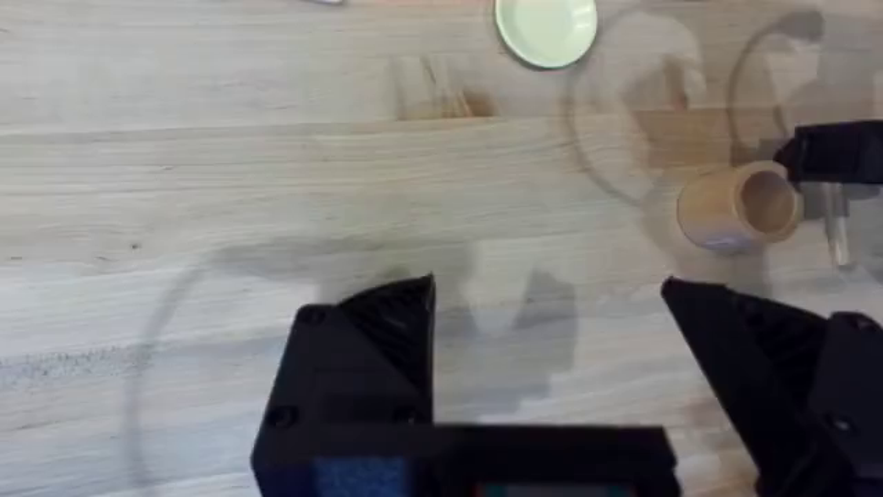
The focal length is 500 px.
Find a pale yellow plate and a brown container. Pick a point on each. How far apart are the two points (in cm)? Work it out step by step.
Pale yellow plate: pixel (547, 28), depth ≈ 38.0 cm
Brown container: pixel (740, 205), depth ≈ 34.6 cm
Offset in the image plane ≈ 18.6 cm
Depth offset = 38.0 - 34.6 = 3.4 cm
Distance = sqrt(offset in the image plane^2 + depth offset^2) = sqrt(18.6^2 + 3.4^2) = 18.9 cm
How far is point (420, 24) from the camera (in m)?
0.366
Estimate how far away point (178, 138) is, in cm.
33.1
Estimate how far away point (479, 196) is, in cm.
37.0
